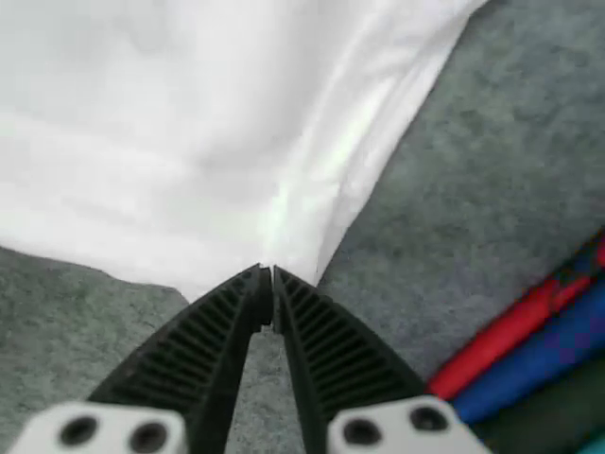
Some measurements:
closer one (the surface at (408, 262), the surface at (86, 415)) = surface at (86, 415)
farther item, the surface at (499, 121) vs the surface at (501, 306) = surface at (501, 306)
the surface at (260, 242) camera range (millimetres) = 149
